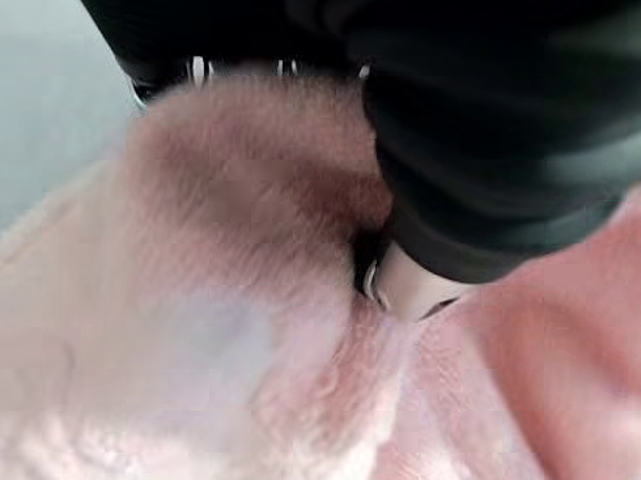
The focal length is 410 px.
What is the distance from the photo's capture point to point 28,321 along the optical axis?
0.460ft

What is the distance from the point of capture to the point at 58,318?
0.140 metres

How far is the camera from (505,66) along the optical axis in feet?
0.153

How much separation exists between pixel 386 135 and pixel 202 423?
0.389 ft

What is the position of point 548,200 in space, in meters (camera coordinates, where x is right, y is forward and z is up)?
(0.034, 0.063, 0.006)

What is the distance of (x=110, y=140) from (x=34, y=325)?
73mm

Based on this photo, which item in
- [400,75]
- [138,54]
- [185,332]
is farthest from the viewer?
[185,332]

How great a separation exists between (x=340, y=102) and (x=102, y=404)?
12.5 cm

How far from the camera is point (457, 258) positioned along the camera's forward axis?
8.4 centimetres

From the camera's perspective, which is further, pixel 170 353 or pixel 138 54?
pixel 170 353

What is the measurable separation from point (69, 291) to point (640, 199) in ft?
0.568

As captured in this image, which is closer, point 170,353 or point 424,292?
point 424,292

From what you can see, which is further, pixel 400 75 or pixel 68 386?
pixel 68 386

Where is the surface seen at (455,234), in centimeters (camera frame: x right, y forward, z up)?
(2.4, 7.4, 0.1)

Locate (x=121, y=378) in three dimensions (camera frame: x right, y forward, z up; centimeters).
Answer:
(-6.8, 13.6, -4.7)

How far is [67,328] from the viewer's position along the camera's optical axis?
0.458ft

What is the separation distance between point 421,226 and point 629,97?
0.120 feet

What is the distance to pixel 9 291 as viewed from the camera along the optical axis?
0.460ft

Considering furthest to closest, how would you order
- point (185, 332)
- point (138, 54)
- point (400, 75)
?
point (185, 332), point (138, 54), point (400, 75)

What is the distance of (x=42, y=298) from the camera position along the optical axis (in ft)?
0.459

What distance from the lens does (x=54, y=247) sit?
14.0cm

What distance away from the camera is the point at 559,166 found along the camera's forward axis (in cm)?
5.8

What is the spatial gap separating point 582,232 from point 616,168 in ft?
0.058
